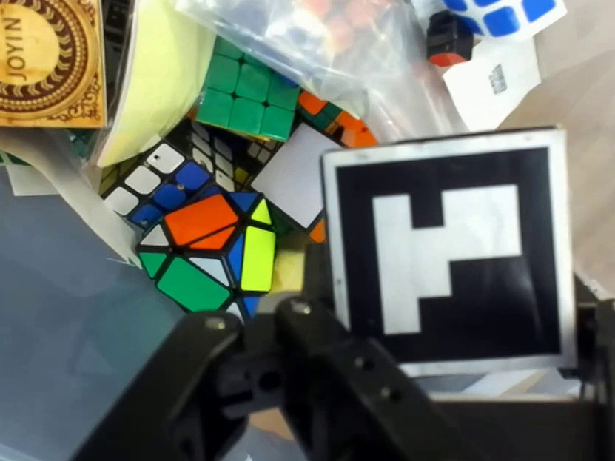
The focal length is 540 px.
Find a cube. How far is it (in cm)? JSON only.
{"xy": [207, 248], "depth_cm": 27.4}
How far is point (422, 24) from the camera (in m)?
0.280
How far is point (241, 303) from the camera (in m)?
0.290
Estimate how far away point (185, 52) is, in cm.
24.6
